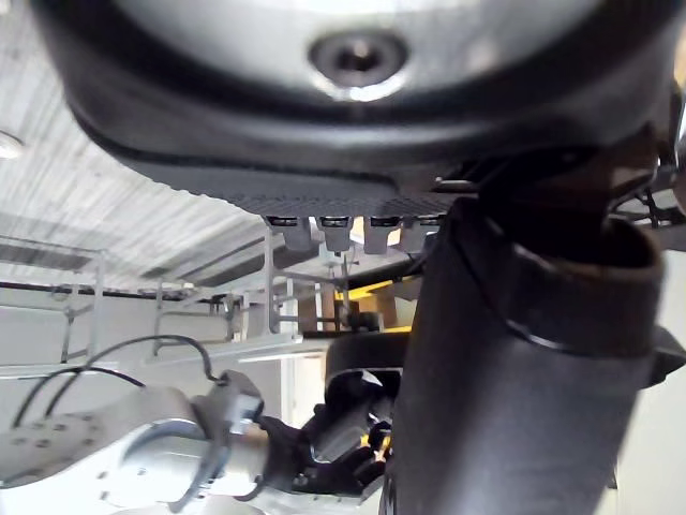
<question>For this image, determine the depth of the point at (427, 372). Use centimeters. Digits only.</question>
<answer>7.0</answer>
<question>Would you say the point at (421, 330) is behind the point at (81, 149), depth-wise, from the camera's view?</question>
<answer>No</answer>
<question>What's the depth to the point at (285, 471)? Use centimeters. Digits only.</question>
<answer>27.7</answer>
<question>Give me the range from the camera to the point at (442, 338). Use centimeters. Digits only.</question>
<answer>6.5</answer>
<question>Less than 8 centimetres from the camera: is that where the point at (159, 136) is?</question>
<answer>Yes</answer>
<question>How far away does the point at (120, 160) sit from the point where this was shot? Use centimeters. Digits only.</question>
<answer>6.0</answer>
